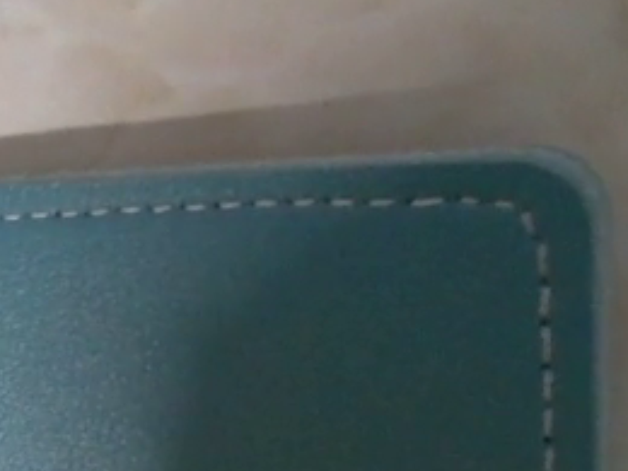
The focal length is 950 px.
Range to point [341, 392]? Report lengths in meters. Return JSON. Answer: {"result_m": 0.075}
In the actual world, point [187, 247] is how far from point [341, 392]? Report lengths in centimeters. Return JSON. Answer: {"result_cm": 1.7}
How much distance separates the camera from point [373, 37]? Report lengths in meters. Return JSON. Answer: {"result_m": 0.072}
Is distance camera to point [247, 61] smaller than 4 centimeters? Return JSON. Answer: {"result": false}
